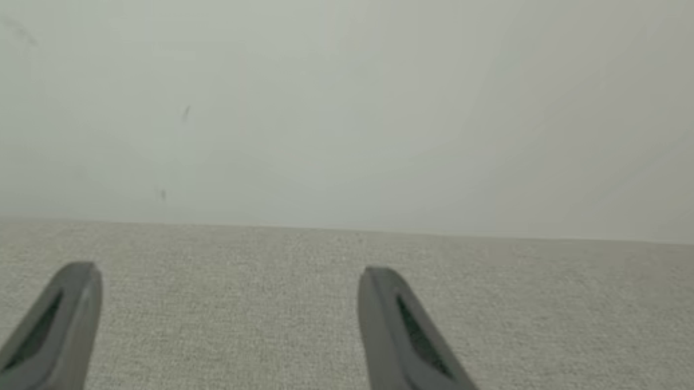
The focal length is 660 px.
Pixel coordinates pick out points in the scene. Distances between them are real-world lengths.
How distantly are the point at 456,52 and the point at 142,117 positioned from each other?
1.019 ft

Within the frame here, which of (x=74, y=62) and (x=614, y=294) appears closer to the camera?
(x=614, y=294)

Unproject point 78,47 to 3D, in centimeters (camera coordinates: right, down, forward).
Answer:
(-26.1, -14.3, 61.0)

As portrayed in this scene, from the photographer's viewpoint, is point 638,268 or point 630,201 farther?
point 630,201

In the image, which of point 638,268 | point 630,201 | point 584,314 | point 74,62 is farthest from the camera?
point 630,201

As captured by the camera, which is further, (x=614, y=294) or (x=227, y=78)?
(x=227, y=78)

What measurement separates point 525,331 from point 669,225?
463 mm

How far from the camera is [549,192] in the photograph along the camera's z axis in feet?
2.370

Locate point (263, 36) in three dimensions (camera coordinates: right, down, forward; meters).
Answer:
(-0.080, -0.149, 0.621)

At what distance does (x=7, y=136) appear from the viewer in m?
0.647

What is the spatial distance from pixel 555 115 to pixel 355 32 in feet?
0.696

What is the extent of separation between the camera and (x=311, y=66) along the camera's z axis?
2.092ft

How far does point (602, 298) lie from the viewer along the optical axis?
1.284 feet

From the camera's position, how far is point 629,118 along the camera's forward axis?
0.687m

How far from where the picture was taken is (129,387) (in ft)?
0.899

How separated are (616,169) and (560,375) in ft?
1.453

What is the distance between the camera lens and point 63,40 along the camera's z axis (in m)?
0.605

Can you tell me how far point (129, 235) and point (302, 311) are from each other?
137mm

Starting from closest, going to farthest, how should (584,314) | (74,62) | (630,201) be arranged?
(584,314)
(74,62)
(630,201)

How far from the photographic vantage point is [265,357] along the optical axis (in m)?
0.304

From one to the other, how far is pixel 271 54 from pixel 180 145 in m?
0.135

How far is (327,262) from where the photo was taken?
397 millimetres

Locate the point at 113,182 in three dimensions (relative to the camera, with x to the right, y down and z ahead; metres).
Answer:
(-0.251, -0.012, 0.683)
